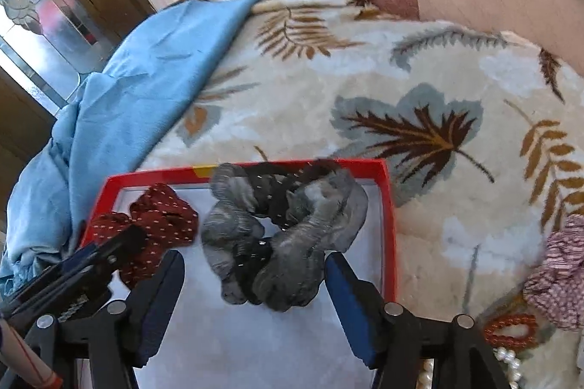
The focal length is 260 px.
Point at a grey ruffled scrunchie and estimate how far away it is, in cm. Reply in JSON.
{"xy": [319, 214], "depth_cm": 12.5}
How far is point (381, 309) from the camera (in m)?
0.072
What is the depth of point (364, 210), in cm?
12.9
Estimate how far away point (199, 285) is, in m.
0.184
